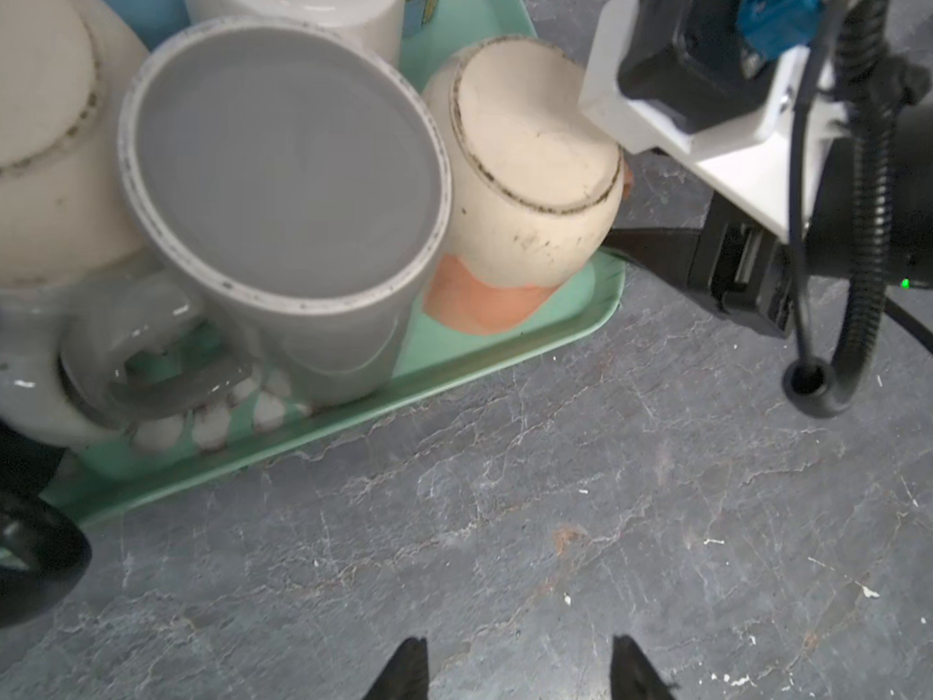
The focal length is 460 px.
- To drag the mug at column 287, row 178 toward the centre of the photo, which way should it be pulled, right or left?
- right
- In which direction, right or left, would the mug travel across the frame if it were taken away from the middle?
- left
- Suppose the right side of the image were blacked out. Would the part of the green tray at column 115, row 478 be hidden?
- no
